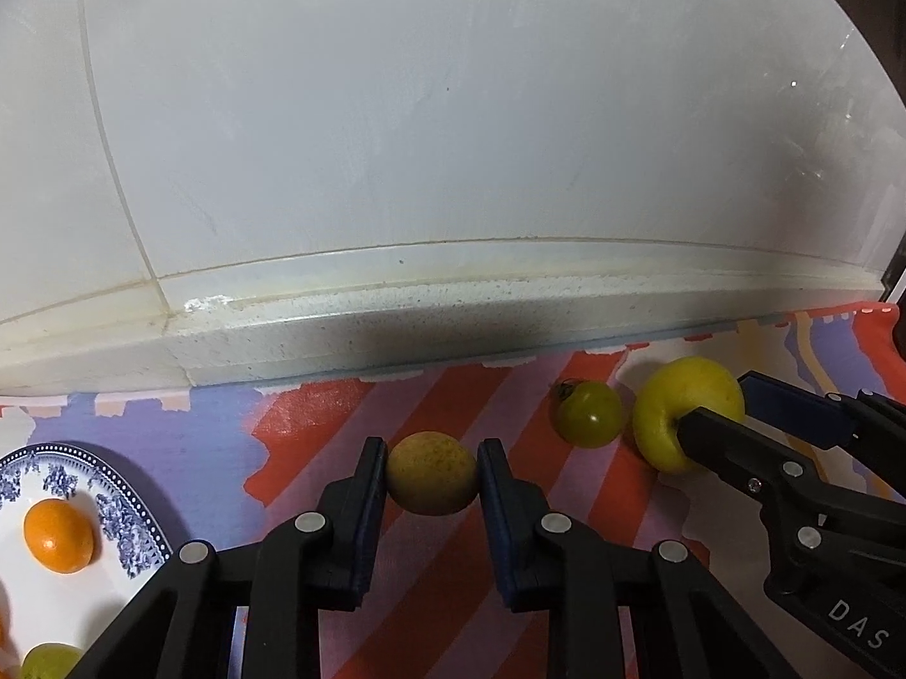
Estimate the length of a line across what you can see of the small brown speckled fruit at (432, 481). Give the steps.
True size ≈ 2.4 cm
Edges: (432, 431), (432, 515)
Apparent size = 515 - 431 = 84 px
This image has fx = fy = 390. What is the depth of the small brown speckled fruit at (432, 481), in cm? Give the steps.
Distance = focal length · true size / apparent size = 390 · 2.4 / 84 = 11.1 cm
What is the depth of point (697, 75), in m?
0.099
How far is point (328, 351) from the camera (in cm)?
15.8
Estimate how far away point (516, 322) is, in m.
0.164
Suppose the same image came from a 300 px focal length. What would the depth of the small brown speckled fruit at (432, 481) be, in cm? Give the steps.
Distance = focal length · true size / apparent size = 300 · 2.4 / 84 = 8.6 cm
